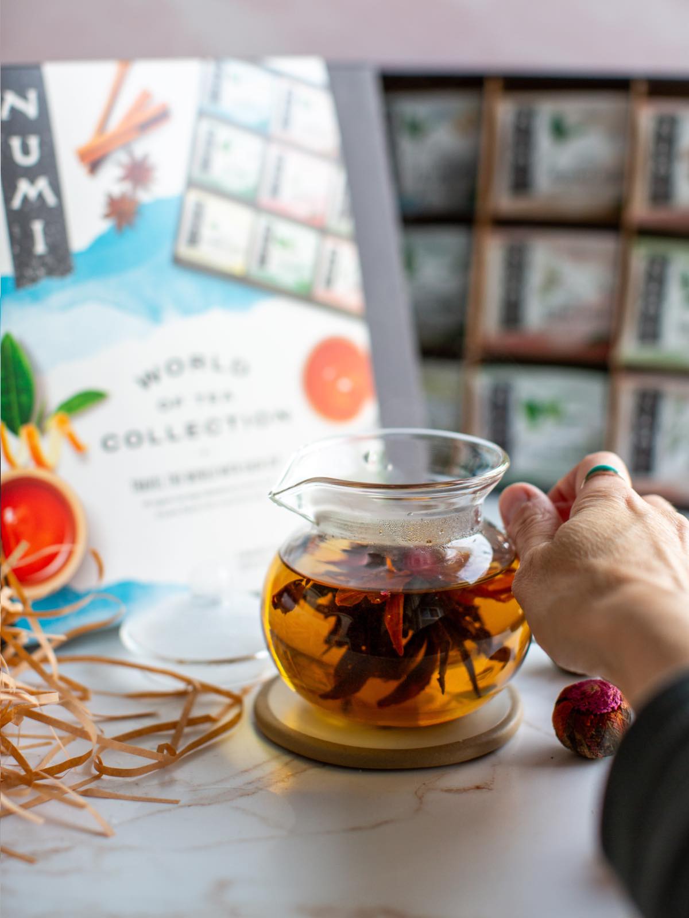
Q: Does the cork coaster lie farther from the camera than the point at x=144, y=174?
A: no
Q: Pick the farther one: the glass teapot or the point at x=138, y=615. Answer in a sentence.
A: The point at x=138, y=615 is more distant.
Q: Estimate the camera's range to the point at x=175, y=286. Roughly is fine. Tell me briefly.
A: Maybe 0.63 metres.
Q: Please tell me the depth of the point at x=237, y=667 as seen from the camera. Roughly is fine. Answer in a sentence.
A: It's 0.57 metres away.
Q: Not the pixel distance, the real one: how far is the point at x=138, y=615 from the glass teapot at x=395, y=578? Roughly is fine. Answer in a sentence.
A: The distance is about 0.16 metres.
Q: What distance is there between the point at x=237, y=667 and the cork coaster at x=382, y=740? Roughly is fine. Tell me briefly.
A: Looks like 0.09 metres.
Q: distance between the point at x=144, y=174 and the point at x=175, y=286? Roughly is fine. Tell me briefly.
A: Around 0.05 metres, point to point.
